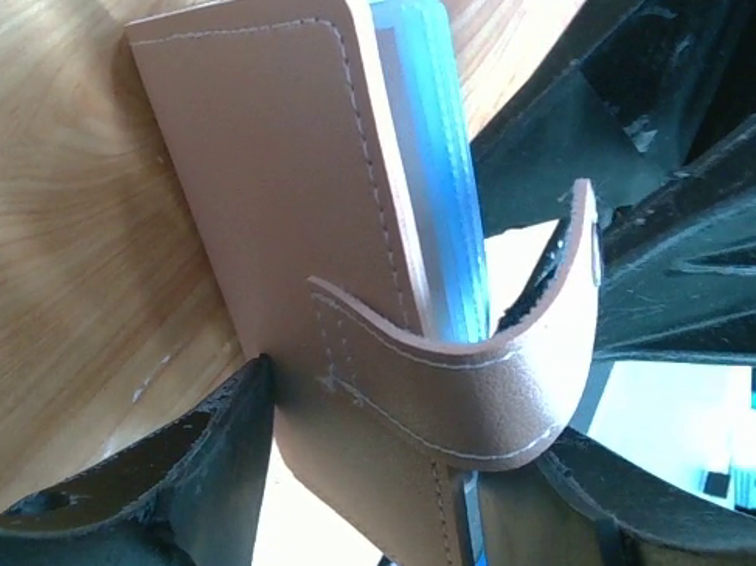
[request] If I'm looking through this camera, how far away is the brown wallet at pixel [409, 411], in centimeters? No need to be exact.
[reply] roughly 10 cm
